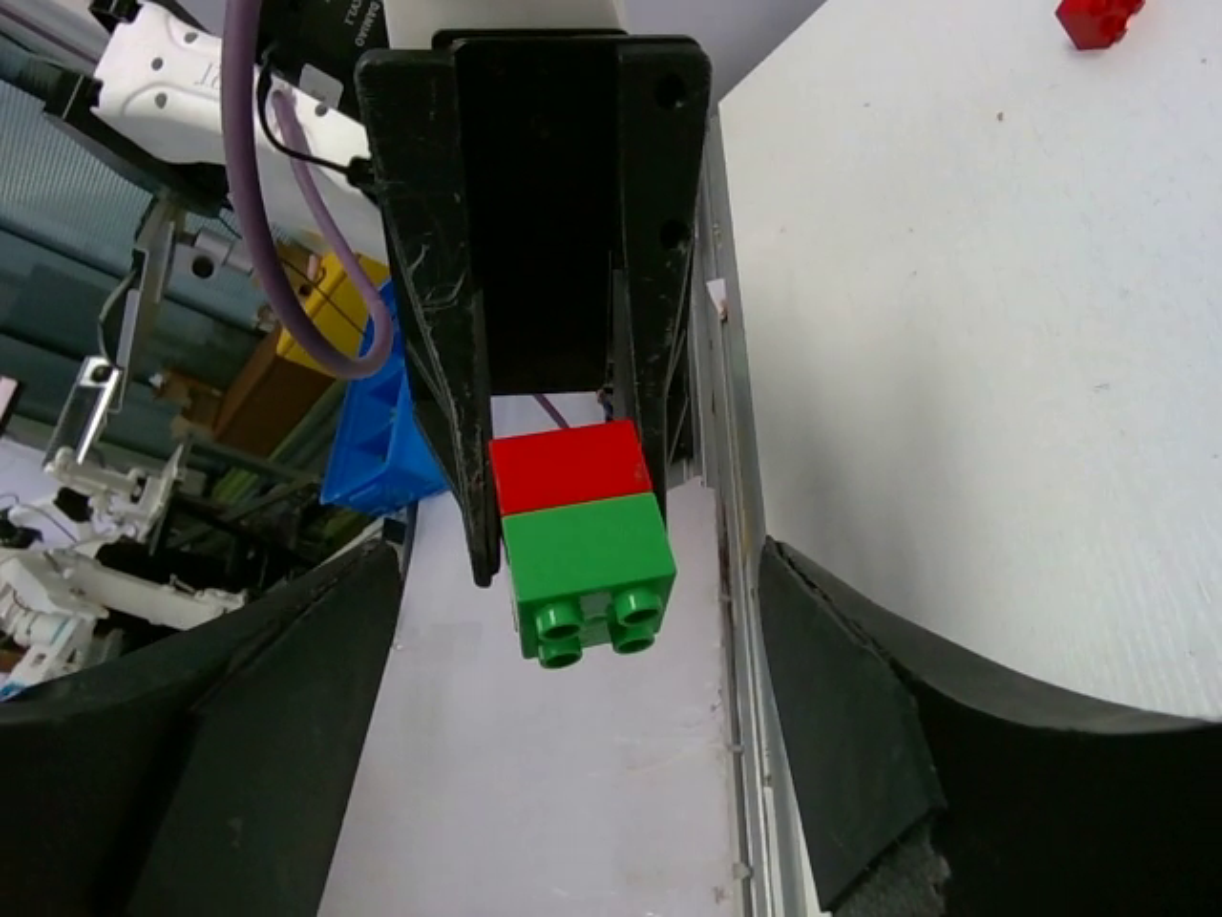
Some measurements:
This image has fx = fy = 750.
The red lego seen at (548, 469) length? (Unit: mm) 31
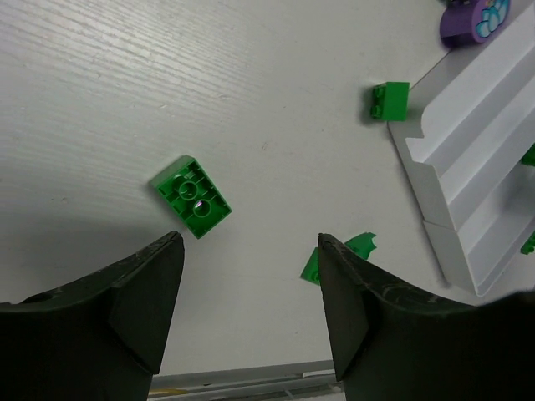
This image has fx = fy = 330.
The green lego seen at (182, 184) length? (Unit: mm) 50
